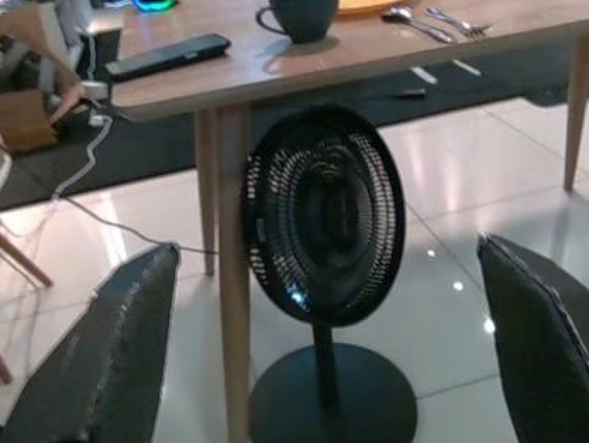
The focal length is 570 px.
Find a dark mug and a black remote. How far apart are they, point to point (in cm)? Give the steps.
Dark mug: at (303, 7), depth ≈ 67.4 cm
Black remote: at (188, 51), depth ≈ 68.3 cm
Difference in the image plane ≈ 14.6 cm
Depth difference = 68.3 − 67.4 = 0.9 cm
Total distance = √(difference in the image plane² + depth difference²) = √(14.6² + 0.9²) = 14.6 cm
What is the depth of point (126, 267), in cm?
10.0
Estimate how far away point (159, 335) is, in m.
0.099
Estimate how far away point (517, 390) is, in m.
0.088
